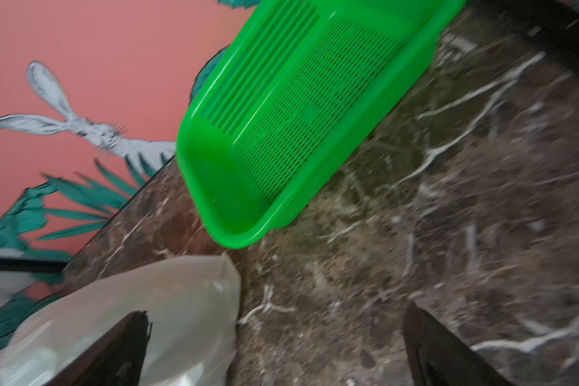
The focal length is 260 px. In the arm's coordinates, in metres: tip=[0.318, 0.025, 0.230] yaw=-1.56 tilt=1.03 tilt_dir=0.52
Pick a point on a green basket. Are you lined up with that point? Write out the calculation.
Green basket: pixel (332, 50)
Where the gripper would land if lowered vertically: (415, 303)
Offset right in the picture ≈ -0.054 m
Offset up in the picture ≈ 0.340 m
Picture right, in the arm's axes = (cos(yaw), sin(yaw)) = (cos(-1.56), sin(-1.56)) = (0.011, -1.000)
Picture up, in the arm's axes = (-sin(yaw), cos(yaw)) = (1.000, 0.011)
Move = offset right * picture right + offset up * picture up = -0.054 * (0.011, -1.000) + 0.340 * (1.000, 0.011) = (0.339, 0.058) m
New position = tip + move = (0.318, 0.025) + (0.339, 0.058) = (0.657, 0.083) m
Length of the move = sqrt(0.339^2 + 0.058^2) = 0.344 m
Lined up (within 0.02 m)? 0.344 >= 0.02, so no
